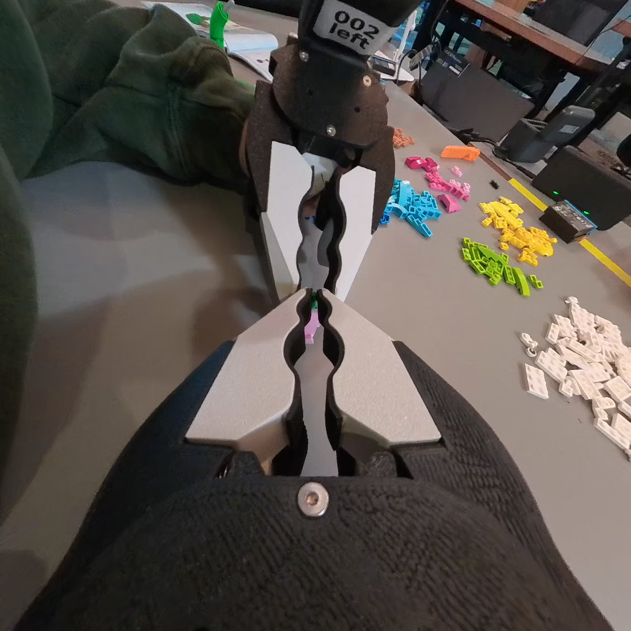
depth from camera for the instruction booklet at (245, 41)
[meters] ~0.44 m
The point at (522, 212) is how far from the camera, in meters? ~0.36 m
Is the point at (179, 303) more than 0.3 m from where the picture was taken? no
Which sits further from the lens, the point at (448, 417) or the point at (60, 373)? the point at (60, 373)
